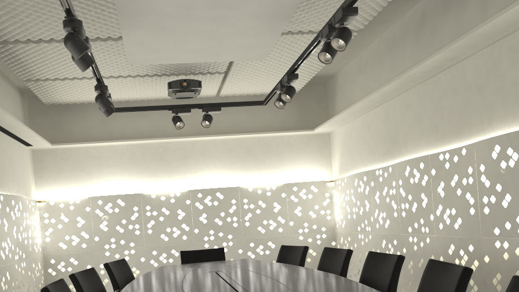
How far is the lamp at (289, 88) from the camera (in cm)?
393.5
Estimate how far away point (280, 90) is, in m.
4.094
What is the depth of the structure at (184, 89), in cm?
507.1
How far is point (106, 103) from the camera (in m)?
3.970
